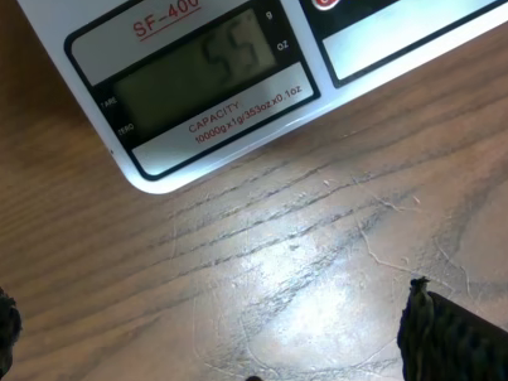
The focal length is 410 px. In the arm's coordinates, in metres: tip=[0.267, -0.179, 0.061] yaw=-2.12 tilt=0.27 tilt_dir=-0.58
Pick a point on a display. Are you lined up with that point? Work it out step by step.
Display: at (225, 57)
Going straight down, the gripper lands at: (207, 220)
Error right in the picture ≈ 0.005 m
Error up in the picture ≈ 0.063 m
Picture right, in the arm's axes = (cos(yaw), sin(yaw)) = (cos(-2.12), sin(-2.12)) = (-0.522, -0.853)
Picture up, in the arm's axes = (-sin(yaw), cos(yaw)) = (0.853, -0.522)
Move = error right × picture right + error up × picture up = 0.005 × (-0.522, -0.853) + 0.063 × (0.853, -0.522) = (0.051, -0.037) m
Target = tip + move = (0.267, -0.179) + (0.051, -0.037) = (0.318, -0.216) m
Distance to move = √(0.051² + (-0.037)²) = 0.063 m
Lined up (within 0.02 m)? 0.063 ≥ 0.02, so no
